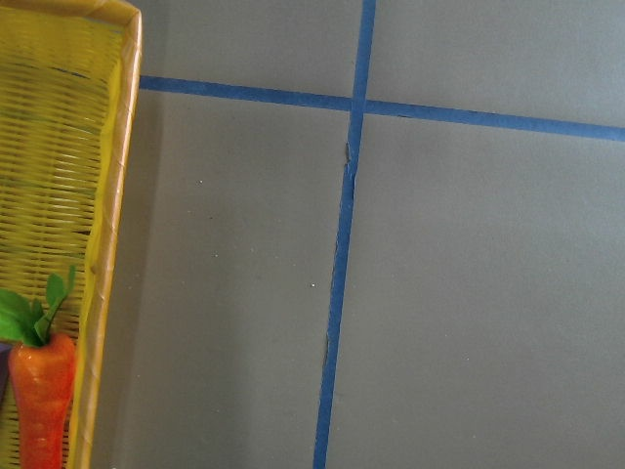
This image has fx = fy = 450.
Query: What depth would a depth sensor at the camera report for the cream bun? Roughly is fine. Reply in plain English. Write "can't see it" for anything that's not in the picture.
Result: can't see it
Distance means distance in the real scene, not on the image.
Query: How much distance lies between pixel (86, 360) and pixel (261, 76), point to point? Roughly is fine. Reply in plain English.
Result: 23 centimetres
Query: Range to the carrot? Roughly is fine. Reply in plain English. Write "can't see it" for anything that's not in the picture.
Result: 30 centimetres from the camera.
